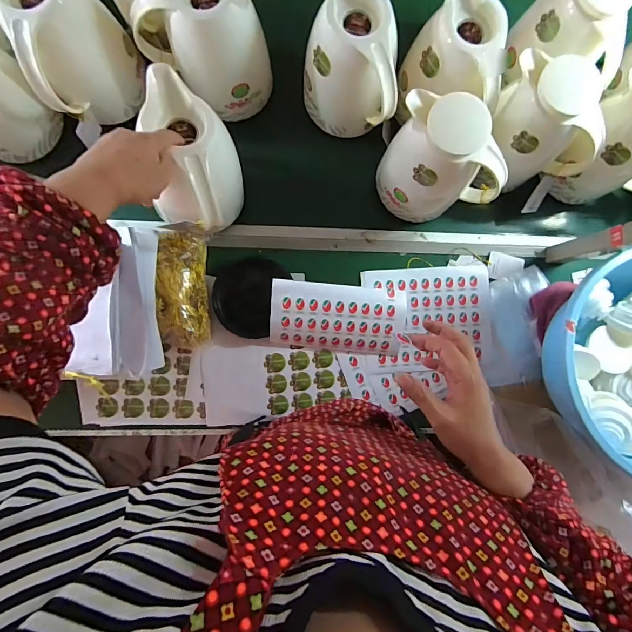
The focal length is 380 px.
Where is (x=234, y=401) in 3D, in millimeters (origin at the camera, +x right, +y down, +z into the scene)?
(-140, 150, 671)

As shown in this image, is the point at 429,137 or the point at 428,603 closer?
the point at 428,603

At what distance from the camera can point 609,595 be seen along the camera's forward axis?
310mm

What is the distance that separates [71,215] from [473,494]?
423 mm

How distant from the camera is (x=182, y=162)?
1.553ft

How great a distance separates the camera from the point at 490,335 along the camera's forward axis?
0.68 meters

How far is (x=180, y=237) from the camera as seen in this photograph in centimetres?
62.3

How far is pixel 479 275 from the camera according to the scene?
686mm

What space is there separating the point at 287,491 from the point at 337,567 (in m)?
0.07

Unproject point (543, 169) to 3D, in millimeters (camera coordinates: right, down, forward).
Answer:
(391, -250, 623)

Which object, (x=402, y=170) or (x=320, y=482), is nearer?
(x=320, y=482)

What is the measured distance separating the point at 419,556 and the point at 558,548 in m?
0.15

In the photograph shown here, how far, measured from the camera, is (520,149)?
55.3 centimetres

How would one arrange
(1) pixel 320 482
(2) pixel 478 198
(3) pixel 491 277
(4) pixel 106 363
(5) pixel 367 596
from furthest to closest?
(3) pixel 491 277 → (2) pixel 478 198 → (4) pixel 106 363 → (1) pixel 320 482 → (5) pixel 367 596

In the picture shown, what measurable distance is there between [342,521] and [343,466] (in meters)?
0.04

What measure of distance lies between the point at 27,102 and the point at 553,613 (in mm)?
851

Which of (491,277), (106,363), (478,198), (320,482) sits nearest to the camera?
(320,482)

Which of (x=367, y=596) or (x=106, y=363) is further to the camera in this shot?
(x=106, y=363)

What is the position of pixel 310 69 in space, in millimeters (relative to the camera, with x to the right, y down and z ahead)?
(-6, -373, 576)

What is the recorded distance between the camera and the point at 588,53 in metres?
0.53

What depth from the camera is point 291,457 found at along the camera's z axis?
31.2 cm

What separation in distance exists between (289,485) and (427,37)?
61.5 centimetres

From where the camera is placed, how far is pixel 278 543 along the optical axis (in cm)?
24.4
